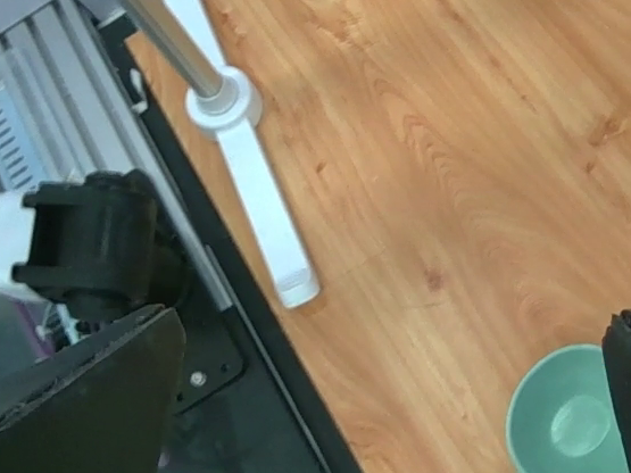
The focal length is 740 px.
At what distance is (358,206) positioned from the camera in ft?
1.888

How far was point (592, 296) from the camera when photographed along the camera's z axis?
503 millimetres

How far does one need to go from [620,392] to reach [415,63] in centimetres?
49.7

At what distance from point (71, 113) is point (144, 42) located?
9.2 cm

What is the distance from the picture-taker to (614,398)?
0.442 feet

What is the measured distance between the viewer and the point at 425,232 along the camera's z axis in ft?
1.814

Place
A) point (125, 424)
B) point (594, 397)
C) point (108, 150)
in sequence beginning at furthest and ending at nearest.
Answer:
1. point (108, 150)
2. point (594, 397)
3. point (125, 424)

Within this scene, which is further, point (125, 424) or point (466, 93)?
point (466, 93)

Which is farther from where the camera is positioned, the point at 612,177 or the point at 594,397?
the point at 612,177

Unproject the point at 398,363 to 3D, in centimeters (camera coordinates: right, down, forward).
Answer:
(6.2, 9.2, 53.1)

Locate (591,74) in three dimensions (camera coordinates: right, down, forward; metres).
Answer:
(0.215, -0.126, 0.550)

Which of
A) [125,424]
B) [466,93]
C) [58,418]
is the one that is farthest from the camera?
[466,93]

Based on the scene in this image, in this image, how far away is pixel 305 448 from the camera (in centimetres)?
53.3

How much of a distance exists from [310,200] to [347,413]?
0.554 ft

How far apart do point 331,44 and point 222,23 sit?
10.7cm

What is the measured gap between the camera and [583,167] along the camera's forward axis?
531 millimetres

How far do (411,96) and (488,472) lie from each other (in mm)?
295

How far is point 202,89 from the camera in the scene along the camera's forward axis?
1.887 ft

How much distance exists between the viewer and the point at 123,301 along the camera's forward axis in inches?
18.65

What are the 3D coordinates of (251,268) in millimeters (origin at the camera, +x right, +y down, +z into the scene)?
(-48, 26, 585)

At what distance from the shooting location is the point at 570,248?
51.7cm

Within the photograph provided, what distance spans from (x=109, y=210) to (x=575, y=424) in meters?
0.333

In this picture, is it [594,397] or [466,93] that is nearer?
[594,397]
